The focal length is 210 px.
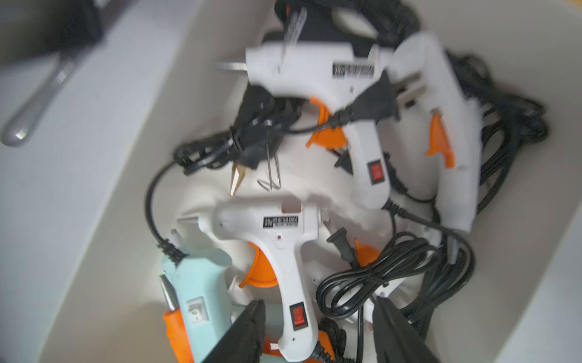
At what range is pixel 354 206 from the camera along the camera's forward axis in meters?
0.191

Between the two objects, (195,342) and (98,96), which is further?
(98,96)

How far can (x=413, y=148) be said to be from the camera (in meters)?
0.190

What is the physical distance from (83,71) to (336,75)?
222 millimetres

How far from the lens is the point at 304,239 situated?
16.3cm

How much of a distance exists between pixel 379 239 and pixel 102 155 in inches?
10.47

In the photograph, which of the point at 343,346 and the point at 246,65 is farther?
the point at 343,346

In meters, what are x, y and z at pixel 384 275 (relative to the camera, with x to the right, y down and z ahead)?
(0.071, 0.066, 0.150)

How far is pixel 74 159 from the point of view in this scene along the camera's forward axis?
19.6 centimetres

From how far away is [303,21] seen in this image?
0.495ft

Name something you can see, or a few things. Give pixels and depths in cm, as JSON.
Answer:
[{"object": "white glue gun", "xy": [284, 233], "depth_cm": 16.3}, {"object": "light blue glue gun", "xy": [195, 283], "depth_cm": 14.3}]

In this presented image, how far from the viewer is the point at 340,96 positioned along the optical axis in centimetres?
14.0

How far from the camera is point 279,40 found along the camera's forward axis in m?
0.150

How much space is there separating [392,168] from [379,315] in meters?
0.123

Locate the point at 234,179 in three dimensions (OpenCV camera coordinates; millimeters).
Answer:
(-51, -1, 189)

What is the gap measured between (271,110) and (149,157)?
91 millimetres

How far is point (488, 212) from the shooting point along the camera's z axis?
15.6cm
